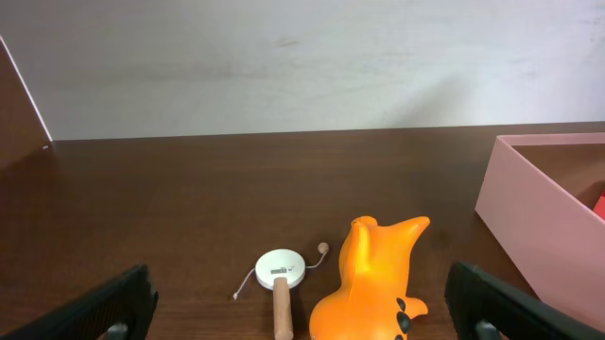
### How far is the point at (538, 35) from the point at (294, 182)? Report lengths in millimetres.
496 millimetres.

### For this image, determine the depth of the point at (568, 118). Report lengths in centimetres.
59.9 centimetres.

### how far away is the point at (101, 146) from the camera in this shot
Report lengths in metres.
0.614 metres.

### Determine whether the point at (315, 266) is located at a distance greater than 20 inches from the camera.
Nope.

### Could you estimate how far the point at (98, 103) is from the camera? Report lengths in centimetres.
60.9 centimetres.

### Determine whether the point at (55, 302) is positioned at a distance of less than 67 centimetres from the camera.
Yep.

